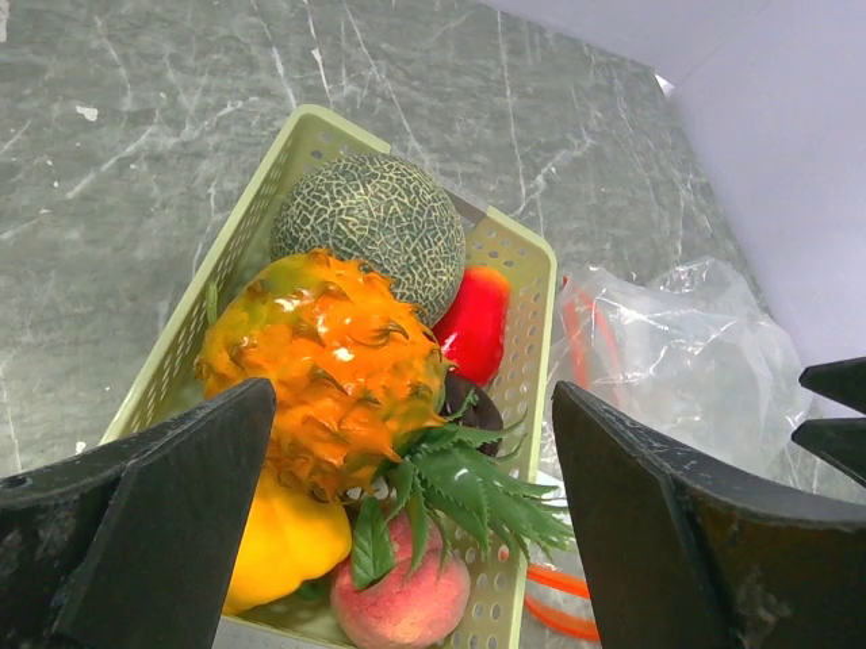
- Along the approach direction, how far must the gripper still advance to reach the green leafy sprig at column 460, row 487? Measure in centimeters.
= 1.3
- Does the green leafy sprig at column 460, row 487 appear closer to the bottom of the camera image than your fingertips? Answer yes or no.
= Yes.
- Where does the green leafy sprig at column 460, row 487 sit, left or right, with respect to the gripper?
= right
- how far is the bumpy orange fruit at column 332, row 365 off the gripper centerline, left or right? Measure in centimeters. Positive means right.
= -4.0
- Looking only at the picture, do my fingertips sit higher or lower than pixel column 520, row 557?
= Higher.
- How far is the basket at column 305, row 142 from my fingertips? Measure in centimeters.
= 25.7
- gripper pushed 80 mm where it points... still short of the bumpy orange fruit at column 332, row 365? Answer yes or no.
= No.
